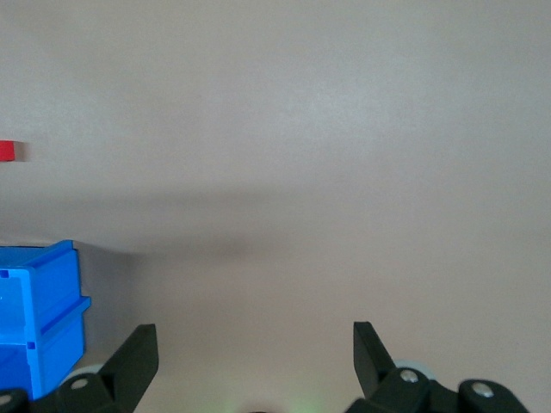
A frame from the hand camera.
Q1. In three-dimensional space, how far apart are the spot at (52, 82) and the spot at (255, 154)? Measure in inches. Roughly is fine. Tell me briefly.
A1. Approximately 15 inches.

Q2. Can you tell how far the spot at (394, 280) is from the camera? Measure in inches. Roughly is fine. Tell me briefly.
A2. I'd say 25 inches.

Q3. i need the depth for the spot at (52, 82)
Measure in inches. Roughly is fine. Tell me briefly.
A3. Approximately 23 inches.

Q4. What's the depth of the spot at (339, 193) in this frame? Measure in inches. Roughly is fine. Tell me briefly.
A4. Around 24 inches.

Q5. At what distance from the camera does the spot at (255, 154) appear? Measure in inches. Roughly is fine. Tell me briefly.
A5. Depth: 23 inches.

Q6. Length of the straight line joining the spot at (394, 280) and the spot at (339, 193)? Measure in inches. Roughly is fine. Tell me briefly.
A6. The distance is about 8 inches.

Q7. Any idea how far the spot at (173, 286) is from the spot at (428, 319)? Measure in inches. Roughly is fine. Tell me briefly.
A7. Approximately 20 inches.

